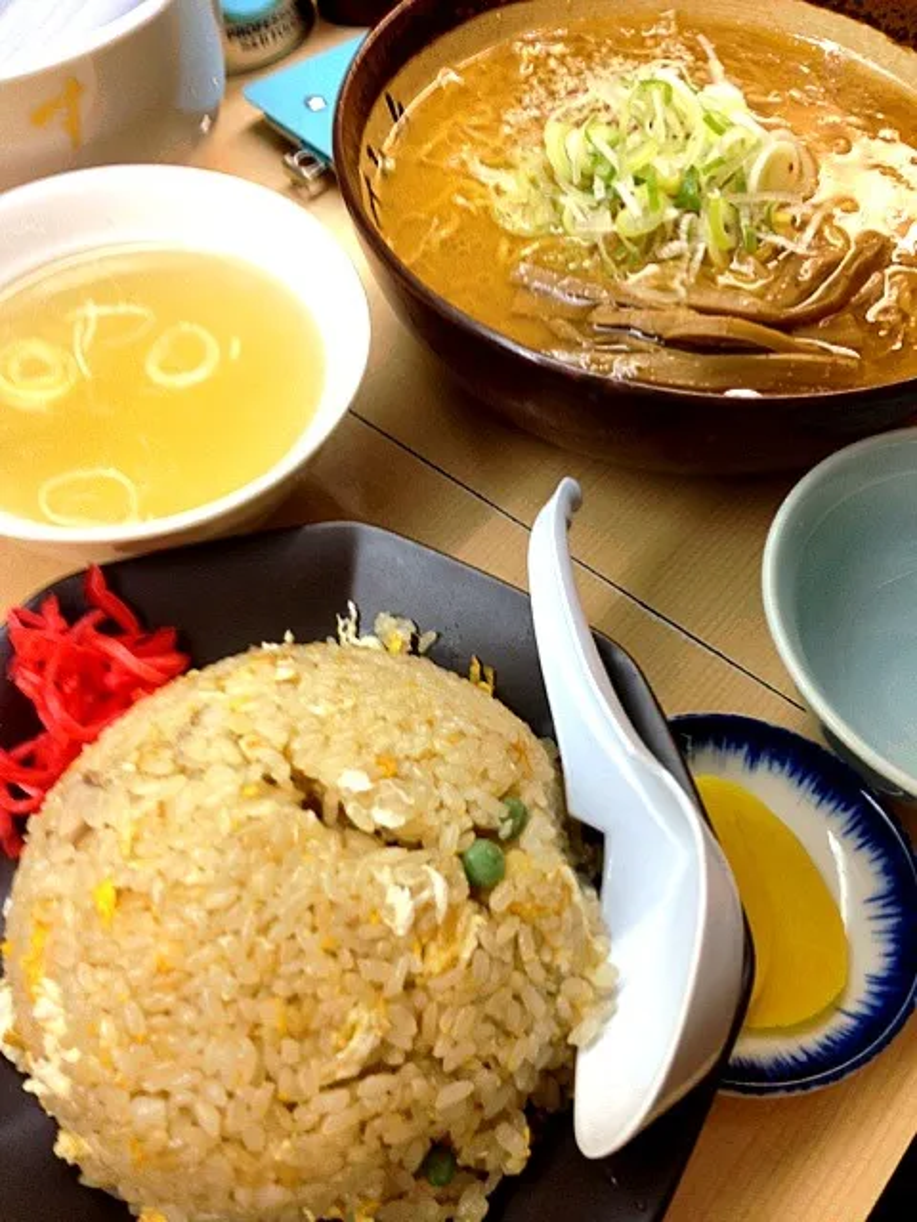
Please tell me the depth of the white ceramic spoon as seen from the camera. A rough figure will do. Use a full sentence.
Relative to the camera, the white ceramic spoon sits at a depth of 421mm.
